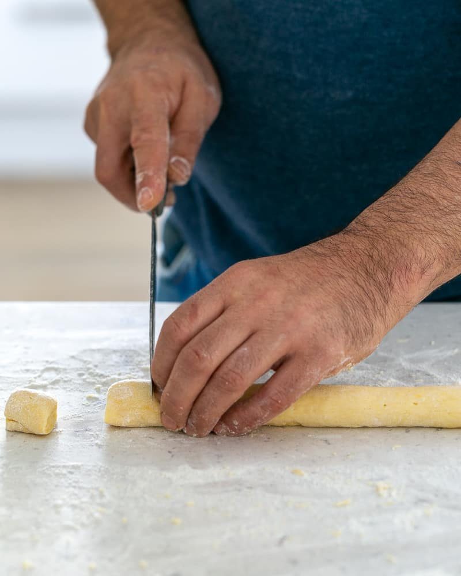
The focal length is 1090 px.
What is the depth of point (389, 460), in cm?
58.1
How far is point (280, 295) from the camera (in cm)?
57.8
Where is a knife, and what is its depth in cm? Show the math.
Pixel: (154, 283)
Edges: (152, 392), (164, 195)
Apparent size = √((164 - 152)² + (392 - 195)²) = 197 px
Actual size ≈ 12.3 cm
Distance = focal length · actual size / apparent size = 1090 · 12.3 / 197 = 68.1 cm
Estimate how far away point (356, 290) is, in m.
0.586
